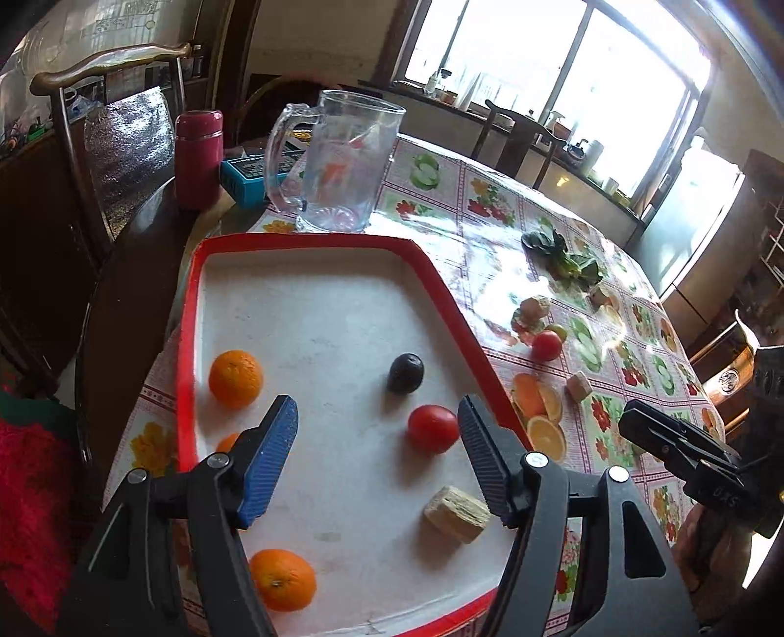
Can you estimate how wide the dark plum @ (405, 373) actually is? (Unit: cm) The dark plum @ (405, 373): about 2.4cm.
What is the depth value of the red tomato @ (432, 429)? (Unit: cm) 17.1cm, roughly.
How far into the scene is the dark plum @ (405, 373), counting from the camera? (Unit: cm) Depth: 19.8cm.
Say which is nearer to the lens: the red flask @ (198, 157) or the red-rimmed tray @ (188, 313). I'd say the red-rimmed tray.
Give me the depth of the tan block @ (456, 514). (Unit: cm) Maybe 13.8cm.
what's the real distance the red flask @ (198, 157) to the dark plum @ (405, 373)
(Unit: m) approx 0.349m
